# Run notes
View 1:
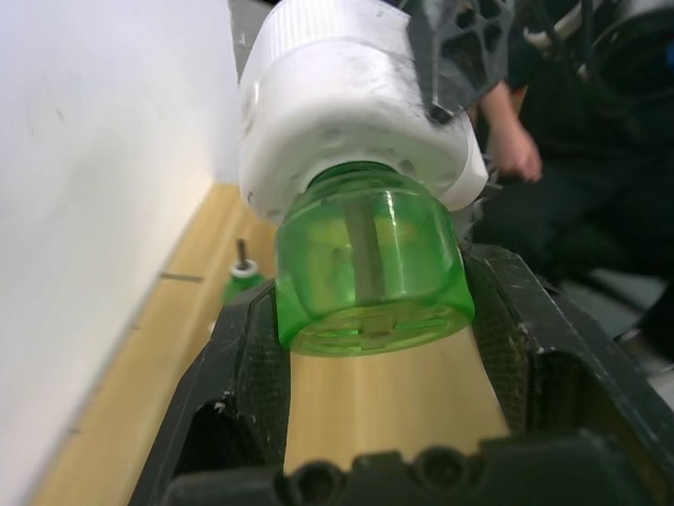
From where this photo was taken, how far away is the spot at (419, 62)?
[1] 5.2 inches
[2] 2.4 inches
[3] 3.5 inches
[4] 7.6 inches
[3]
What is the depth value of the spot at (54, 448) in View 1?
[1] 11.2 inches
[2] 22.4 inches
[1]
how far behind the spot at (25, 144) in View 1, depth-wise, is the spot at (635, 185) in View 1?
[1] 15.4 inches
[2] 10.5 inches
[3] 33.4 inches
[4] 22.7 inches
[4]
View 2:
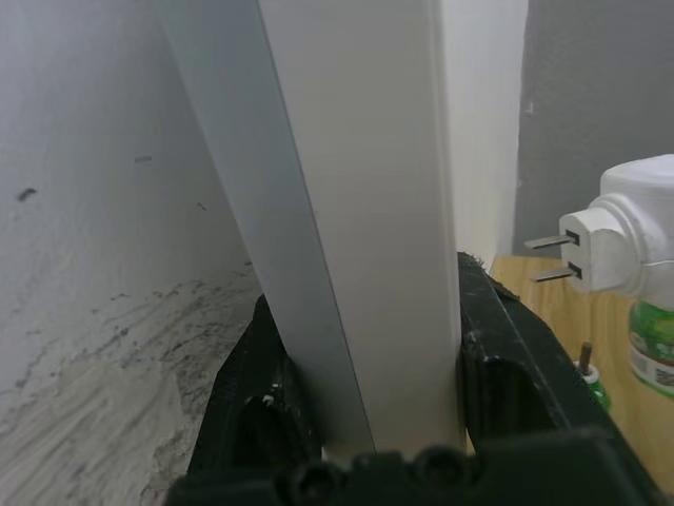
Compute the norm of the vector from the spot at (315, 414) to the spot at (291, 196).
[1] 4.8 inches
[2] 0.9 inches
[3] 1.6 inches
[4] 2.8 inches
[3]
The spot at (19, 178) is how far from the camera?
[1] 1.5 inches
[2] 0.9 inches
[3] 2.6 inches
[3]
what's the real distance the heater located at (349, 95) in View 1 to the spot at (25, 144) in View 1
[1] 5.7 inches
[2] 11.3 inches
[2]
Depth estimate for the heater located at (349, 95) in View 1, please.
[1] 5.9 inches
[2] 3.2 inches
[2]
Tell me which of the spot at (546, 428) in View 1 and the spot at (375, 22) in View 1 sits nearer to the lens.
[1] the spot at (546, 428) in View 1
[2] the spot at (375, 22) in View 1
[1]
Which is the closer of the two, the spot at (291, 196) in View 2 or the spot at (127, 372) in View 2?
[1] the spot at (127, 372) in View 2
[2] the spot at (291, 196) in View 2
[2]
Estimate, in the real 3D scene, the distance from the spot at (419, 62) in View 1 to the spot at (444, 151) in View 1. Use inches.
0.8 inches
